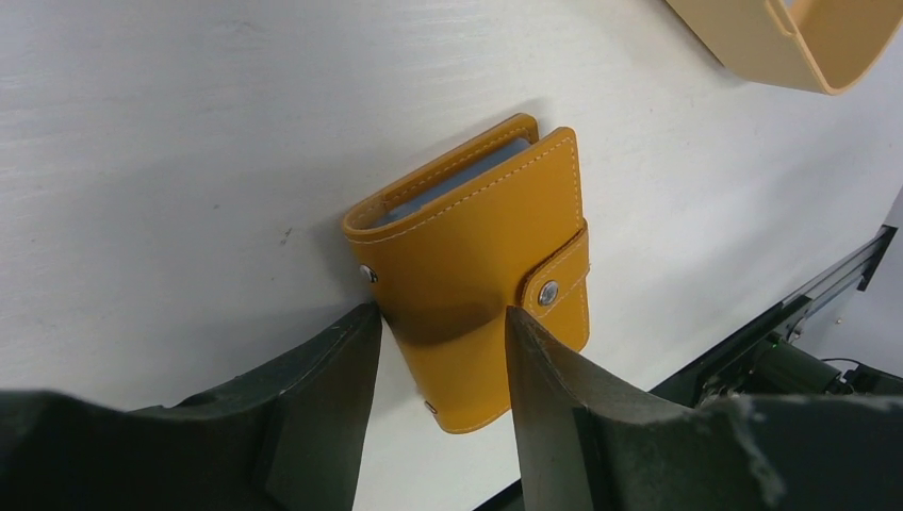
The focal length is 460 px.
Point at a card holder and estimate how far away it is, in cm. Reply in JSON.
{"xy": [469, 234], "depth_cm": 13.3}
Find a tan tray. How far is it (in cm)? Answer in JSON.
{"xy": [791, 39], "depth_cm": 14.7}
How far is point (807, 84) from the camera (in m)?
0.174
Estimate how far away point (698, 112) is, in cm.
21.0
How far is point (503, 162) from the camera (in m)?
0.131
